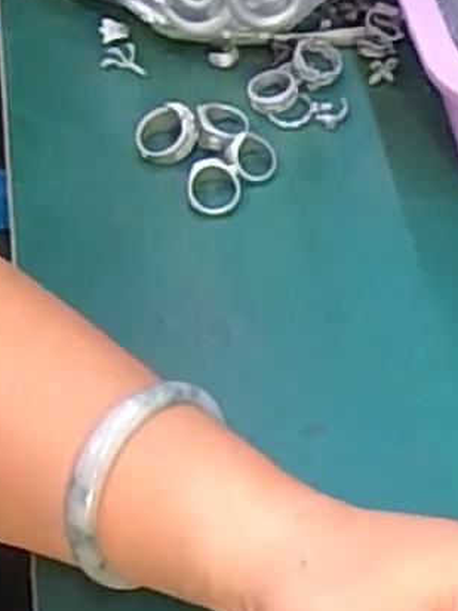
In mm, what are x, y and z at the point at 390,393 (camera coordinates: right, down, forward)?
(64, 35, 350)

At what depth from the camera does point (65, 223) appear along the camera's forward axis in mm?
405

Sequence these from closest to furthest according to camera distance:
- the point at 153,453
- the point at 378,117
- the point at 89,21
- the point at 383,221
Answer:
the point at 153,453 → the point at 383,221 → the point at 378,117 → the point at 89,21

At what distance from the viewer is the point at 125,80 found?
1.489ft

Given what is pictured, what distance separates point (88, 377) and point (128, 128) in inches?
6.95

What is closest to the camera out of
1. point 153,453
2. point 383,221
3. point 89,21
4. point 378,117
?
point 153,453

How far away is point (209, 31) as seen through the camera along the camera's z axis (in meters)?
0.447

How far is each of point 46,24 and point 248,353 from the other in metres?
0.226

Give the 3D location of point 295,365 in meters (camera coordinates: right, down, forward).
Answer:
(0.027, 0.024, 0.362)

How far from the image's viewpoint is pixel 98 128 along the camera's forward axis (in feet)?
1.422

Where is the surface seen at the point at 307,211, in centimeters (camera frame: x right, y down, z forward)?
(3.5, -4.2, 40.5)

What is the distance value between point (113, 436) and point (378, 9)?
279mm

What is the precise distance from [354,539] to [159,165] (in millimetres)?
238

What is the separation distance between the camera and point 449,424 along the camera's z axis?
342 mm

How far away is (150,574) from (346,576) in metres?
0.072

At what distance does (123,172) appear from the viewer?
420 millimetres

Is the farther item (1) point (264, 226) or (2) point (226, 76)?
(2) point (226, 76)

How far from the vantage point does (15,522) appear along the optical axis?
290 millimetres

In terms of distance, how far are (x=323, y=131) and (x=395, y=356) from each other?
127 mm

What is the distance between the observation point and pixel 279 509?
0.798 feet

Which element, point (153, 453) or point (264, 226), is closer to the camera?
point (153, 453)

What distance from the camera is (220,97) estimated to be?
442 millimetres
